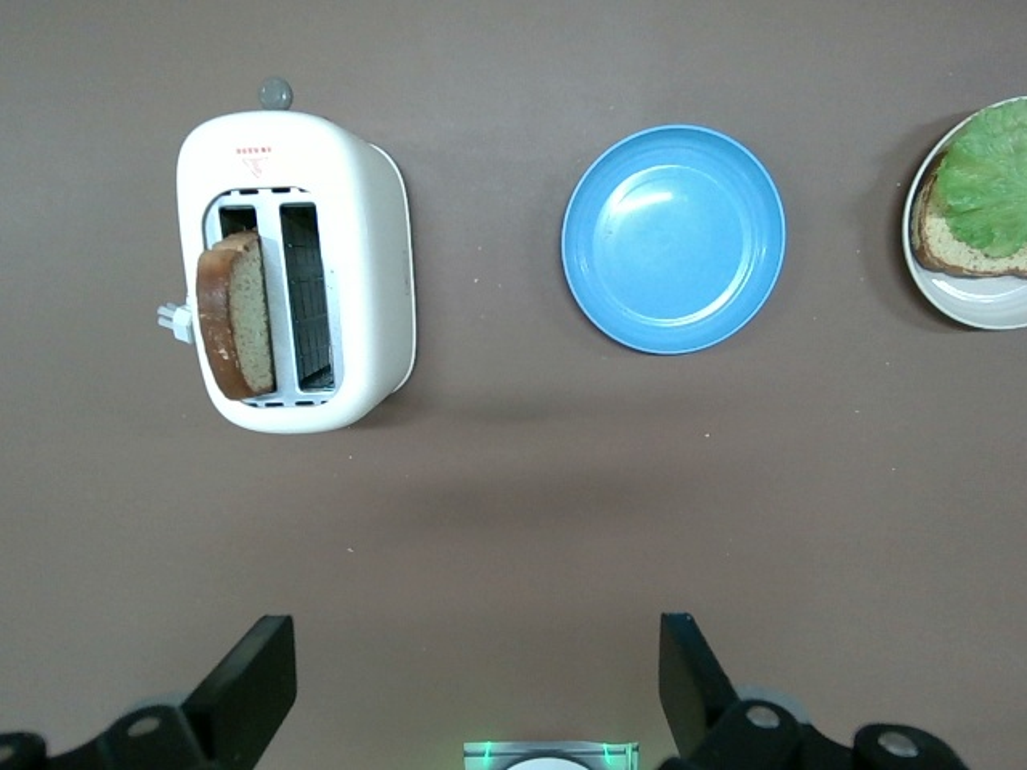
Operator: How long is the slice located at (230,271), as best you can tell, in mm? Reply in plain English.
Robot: Around 101 mm long.
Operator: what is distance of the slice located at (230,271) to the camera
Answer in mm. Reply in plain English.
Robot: Roughly 380 mm.
